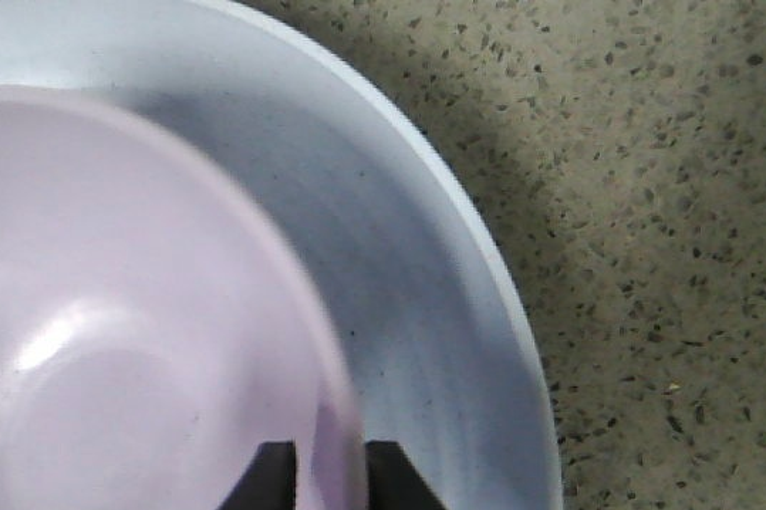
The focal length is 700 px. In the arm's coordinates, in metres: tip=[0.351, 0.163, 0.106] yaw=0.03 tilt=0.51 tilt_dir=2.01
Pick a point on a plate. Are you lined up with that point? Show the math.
Plate: pixel (398, 252)
Spot straight below the gripper: (330, 494)
Offset right in the picture ≈ 0.009 m
Offset up in the picture ≈ 0.046 m
Picture right, in the arm's axes = (cos(yaw), sin(yaw)) = (cos(0.03), sin(0.03)) = (1.000, 0.030)
Picture up, in the arm's axes = (-sin(yaw), cos(yaw)) = (-0.030, 1.000)
Move = offset right * picture right + offset up * picture up = 0.009 * (1.000, 0.030) + 0.046 * (-0.030, 1.000) = (0.008, 0.046) m
New position = tip + move = (0.351, 0.163) + (0.008, 0.046) = (0.359, 0.209) m
Distance to move = sqrt(0.008^2 + 0.046^2) = 0.047 m
Lined up (within 0.02 m)? 0.047 >= 0.02, so no
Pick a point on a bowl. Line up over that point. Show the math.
Bowl: pixel (101, 326)
Spot straight below the gripper: (330, 494)
Offset right in the picture ≈ -0.068 m
Offset up in the picture ≈ 0.033 m
Picture right, in the arm's axes = (cos(yaw), sin(yaw)) = (cos(0.03), sin(0.03)) = (1.000, 0.030)
Picture up, in the arm's axes = (-sin(yaw), cos(yaw)) = (-0.030, 1.000)
Move = offset right * picture right + offset up * picture up = -0.068 * (1.000, 0.030) + 0.033 * (-0.030, 1.000) = (-0.069, 0.031) m
New position = tip + move = (0.351, 0.163) + (-0.069, 0.031) = (0.282, 0.194) m
Distance to move = sqrt((-0.069)^2 + 0.031^2) = 0.076 m
Lined up already (within 0.02 m)? 0.076 >= 0.02, so no
